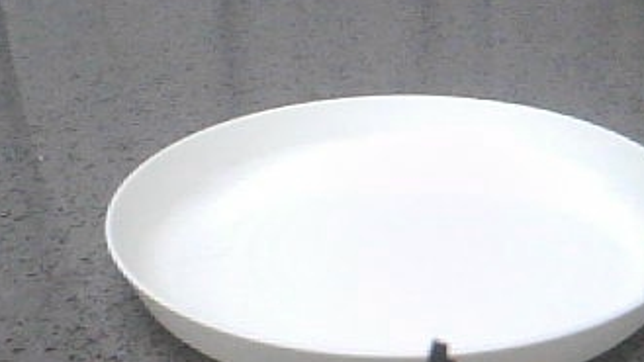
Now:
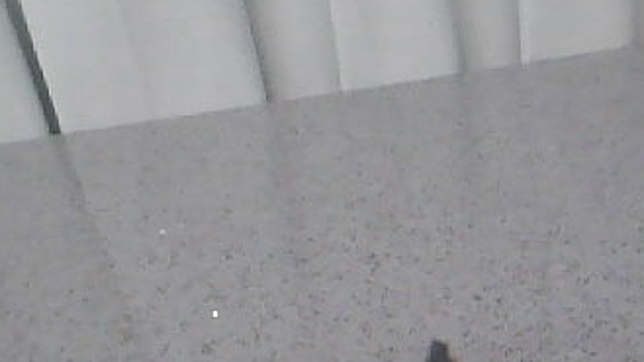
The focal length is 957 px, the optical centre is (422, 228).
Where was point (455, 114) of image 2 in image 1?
[418, 7]
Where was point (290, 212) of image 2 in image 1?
[234, 59]
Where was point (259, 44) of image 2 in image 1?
out of view
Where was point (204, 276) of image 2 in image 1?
[132, 96]
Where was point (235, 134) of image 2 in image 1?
[184, 2]
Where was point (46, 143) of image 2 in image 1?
out of view
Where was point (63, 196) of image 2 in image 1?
out of view
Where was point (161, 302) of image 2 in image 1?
[81, 110]
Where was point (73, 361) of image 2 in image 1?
out of view
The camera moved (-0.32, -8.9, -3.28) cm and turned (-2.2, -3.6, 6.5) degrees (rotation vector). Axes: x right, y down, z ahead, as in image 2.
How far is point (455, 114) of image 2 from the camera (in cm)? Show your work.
In image 1: (418, 7)
Lens distortion: small
Corrected for the turn = (418, 7) rotated by (2.2, 3.6, -6.5) degrees = (451, -34)
Shift in y = -34 - 114 = -148 px
Pixels from centre = -34 - 228 = -262 px
Depth = (focal length * move down - pixels from centre * move ahead) / shift = (957 * (-8.9) - (-262) * (-3.28)) / (-148) = (-8517.3 - 859.36) / (-148) = -9376.66 / (-148) = 63.4 cm
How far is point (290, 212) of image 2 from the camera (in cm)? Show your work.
In image 1: (234, 59)
Lens distortion: small
Corrected for the turn = (234, 59) rotated by (2.2, 3.6, -6.5) degrees = (275, 42)
Shift in y = 42 - 212 = -170 px
Pixels from centre = 42 - 228 = -186 px
Depth = (focal length * move down - pixels from centre * move ahead) / shift = (957 * (-8.9) - (-186) * (-3.28)) / (-170) = (-8517.3 - 610.08) / (-170) = -9127.38 / (-170) = 53.7 cm
